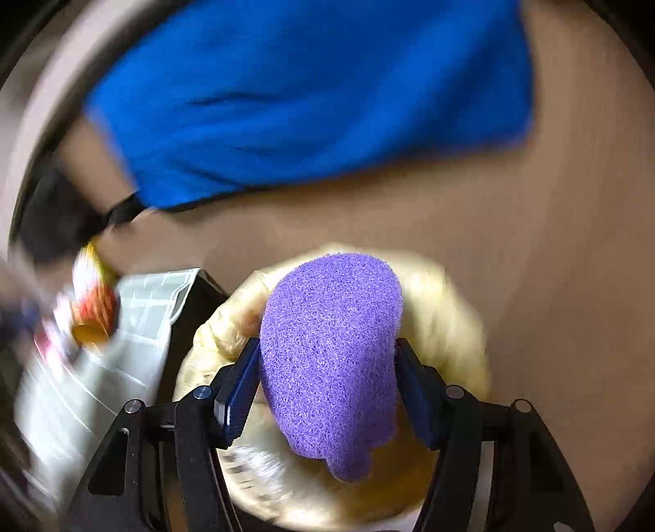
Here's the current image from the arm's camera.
Question: In this image, is the surface at [190, 286] over 120mm away from the camera? Answer yes or no.
Answer: yes

Question: Distance of the surface at [276, 147] from the lens? Tell me briefly.
Answer: Estimated at 156mm.

Question: Please report the distance between the lens and the surface at [251, 66]. Tell me briefly.
Answer: 112mm.

Question: What's the depth of the surface at [274, 80] in this frame? Tell me briefly.
Answer: Close to 120mm.

Question: In this picture, how far from the camera is the surface at [488, 127]? Tell me briefly.
Answer: Estimated at 123mm.

Question: Is the surface at [299, 169] nearer than 100mm to the camera or not? Answer yes or no.
Answer: no

Question: From where this photo was taken, how far away is the surface at [152, 230]? Answer in a sentence.
Answer: The surface at [152, 230] sits about 241mm away.

